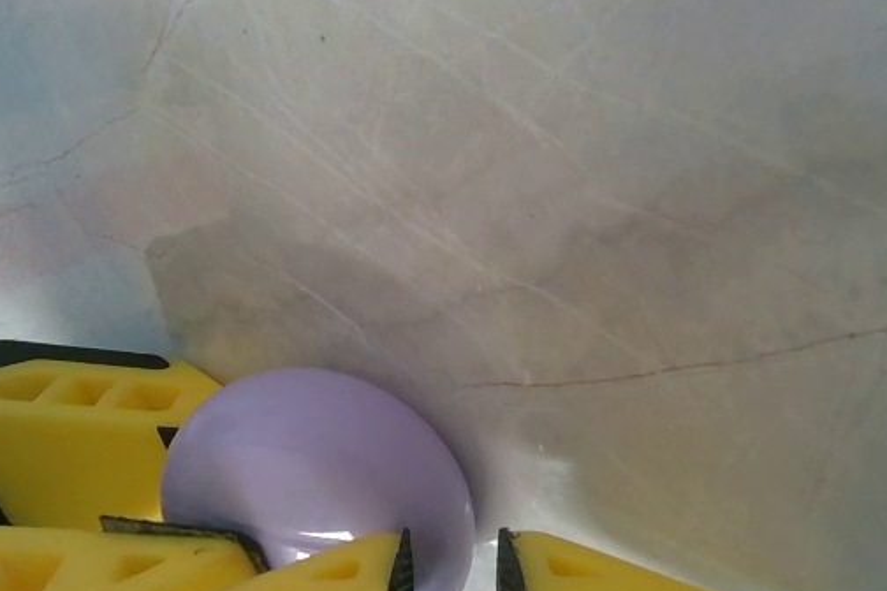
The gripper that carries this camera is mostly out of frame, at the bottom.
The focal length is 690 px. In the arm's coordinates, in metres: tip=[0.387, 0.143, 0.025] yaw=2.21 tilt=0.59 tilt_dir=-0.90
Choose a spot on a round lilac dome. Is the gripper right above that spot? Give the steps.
Round lilac dome: pixel (310, 472)
Where the gripper would land: (460, 559)
Offset right in the picture ≈ -0.018 m
Offset up in the picture ≈ 0.012 m
Picture right, in the arm's axes = (cos(yaw), sin(yaw)) = (cos(2.21), sin(2.21)) = (-0.597, 0.803)
Picture up, in the arm's axes = (-sin(yaw), cos(yaw)) = (-0.803, -0.597)
Move = offset right · picture right + offset up · picture up = -0.018 · (-0.597, 0.803) + 0.012 · (-0.803, -0.597) = (0.001, -0.022) m
Target = tip + move = (0.387, 0.143) + (0.001, -0.022) = (0.388, 0.121) m
Distance to move = √(0.001² + (-0.022)²) = 0.022 m
Lined up (within 0.02 m)? 0.022 ≥ 0.02, so no
